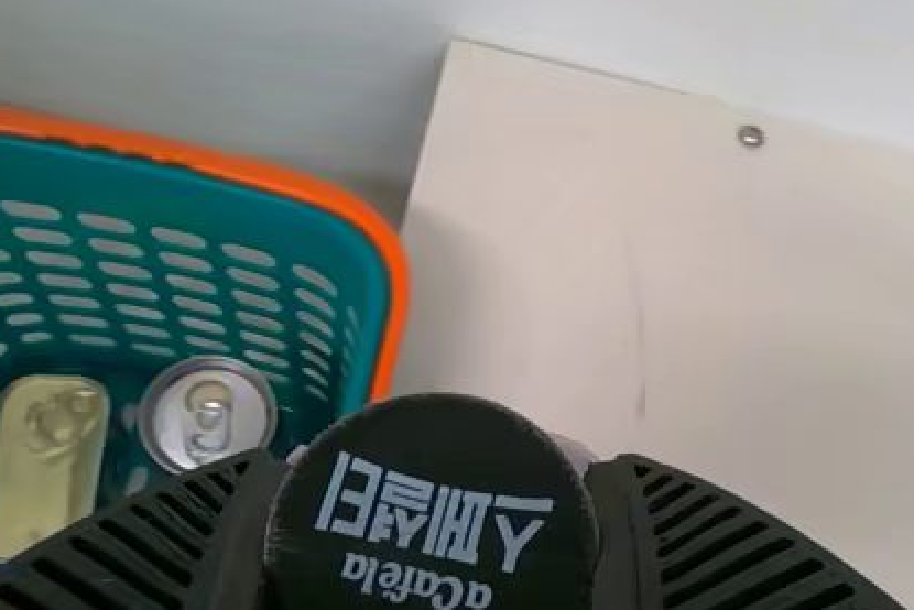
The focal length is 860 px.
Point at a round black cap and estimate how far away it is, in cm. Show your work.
Position in the image: (432, 527)
Edges: (281, 603), (593, 515)
Apparent span = √((593 − 281)² + (603 − 515)²) = 324 px
True span ≈ 3.8 cm
Depth = focal length × true span / apparent span = 860 × 3.8 / 324 = 10.1 cm
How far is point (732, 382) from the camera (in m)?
0.41
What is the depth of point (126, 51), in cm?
50.1
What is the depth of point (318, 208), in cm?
35.9
